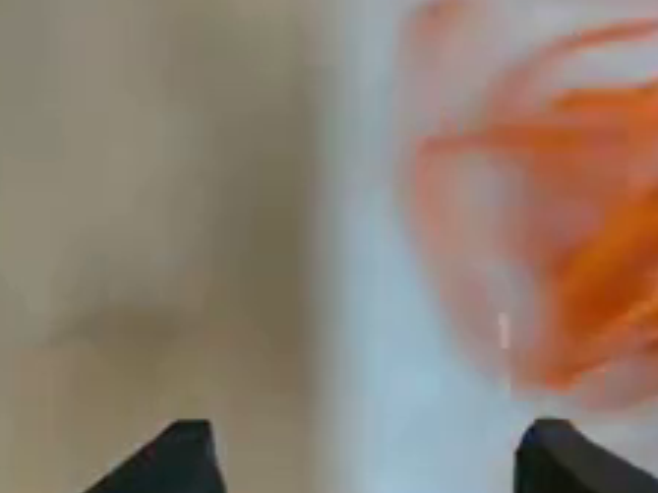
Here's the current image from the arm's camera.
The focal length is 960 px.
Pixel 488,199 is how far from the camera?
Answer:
268 millimetres
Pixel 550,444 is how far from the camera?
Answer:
99 millimetres
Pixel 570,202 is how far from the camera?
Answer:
268 millimetres
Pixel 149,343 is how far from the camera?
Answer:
267 millimetres
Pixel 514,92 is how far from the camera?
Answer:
267 millimetres
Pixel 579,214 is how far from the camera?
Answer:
268 millimetres
